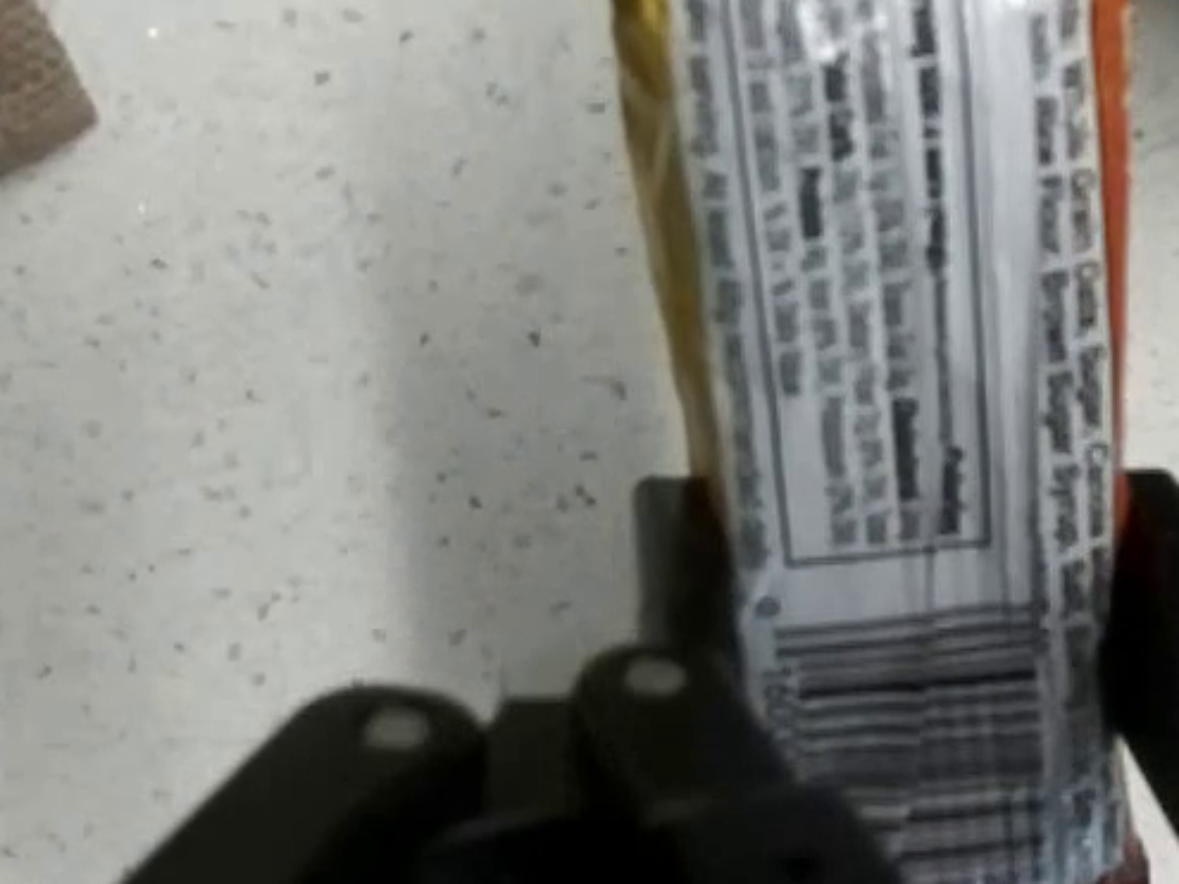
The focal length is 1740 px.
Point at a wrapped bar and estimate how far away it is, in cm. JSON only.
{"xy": [899, 229], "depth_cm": 14.5}
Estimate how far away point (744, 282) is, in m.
0.147
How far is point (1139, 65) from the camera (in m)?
0.263
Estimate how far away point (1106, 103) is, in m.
0.143
